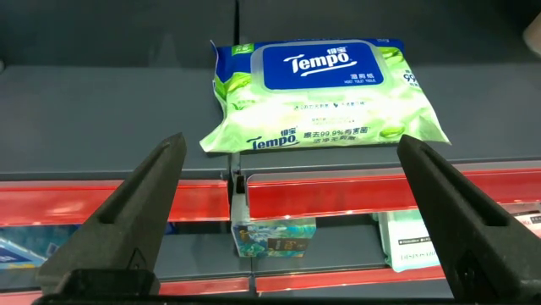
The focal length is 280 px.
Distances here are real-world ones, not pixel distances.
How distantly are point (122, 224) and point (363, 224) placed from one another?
0.632 meters

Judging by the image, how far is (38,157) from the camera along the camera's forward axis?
23.5 centimetres

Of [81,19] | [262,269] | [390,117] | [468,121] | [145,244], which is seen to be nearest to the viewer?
[145,244]

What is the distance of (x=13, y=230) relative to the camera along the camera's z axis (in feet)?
1.507

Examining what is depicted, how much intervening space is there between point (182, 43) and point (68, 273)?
31.1cm

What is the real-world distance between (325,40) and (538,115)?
228mm

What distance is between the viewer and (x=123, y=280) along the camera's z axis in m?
0.060

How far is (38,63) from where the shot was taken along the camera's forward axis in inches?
11.76

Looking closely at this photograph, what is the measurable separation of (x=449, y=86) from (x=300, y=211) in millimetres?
213

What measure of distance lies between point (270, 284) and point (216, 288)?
113 mm

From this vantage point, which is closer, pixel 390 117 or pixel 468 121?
pixel 390 117

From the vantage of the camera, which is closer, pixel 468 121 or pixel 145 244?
pixel 145 244

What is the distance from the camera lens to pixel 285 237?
0.473 metres

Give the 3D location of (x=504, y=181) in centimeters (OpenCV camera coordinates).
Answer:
(21.0, 2.6, 24.5)

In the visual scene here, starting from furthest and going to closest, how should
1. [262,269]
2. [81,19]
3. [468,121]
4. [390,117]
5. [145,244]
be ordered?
[262,269], [81,19], [468,121], [390,117], [145,244]

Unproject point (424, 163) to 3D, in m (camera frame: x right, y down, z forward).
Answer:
(0.057, 0.004, 0.102)

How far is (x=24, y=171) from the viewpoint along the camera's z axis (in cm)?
22.7

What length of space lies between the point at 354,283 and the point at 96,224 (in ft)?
2.043

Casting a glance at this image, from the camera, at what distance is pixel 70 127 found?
25.5 cm

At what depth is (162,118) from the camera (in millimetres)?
263

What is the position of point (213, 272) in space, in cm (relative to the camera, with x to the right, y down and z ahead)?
(-11.7, 24.9, 57.6)

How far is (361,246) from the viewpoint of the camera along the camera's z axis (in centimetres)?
60.6

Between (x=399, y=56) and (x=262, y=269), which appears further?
(x=262, y=269)
